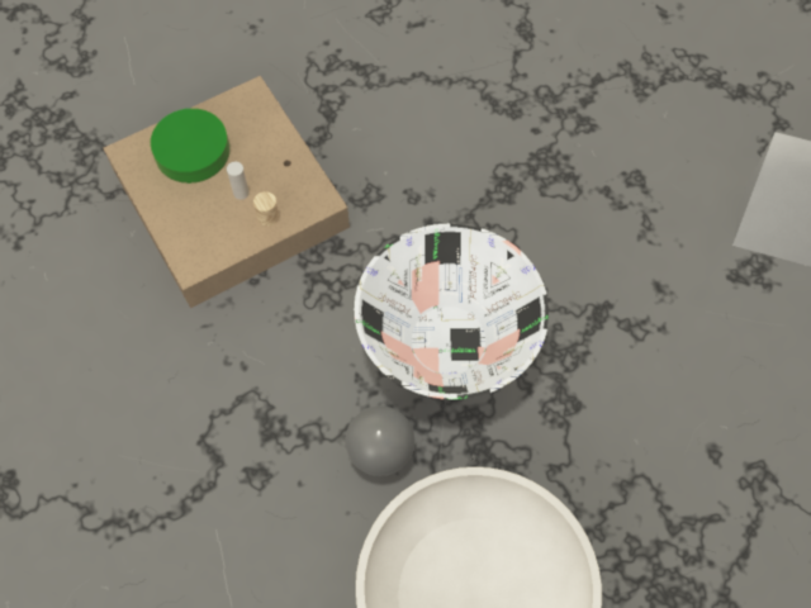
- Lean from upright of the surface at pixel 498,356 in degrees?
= 35
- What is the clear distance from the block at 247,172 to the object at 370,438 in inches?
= 5.2
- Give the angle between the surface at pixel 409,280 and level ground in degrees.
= 55
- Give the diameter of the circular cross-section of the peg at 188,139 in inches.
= 2.1
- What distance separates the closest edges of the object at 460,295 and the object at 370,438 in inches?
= 0.7
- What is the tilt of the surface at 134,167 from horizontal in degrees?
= 0
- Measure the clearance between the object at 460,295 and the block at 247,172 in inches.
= 2.3
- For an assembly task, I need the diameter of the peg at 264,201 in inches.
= 0.6
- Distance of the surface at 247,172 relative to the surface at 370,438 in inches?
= 8.5
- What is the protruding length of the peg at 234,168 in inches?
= 1.2
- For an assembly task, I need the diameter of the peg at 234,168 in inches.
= 0.4
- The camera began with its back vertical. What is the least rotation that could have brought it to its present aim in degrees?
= 64
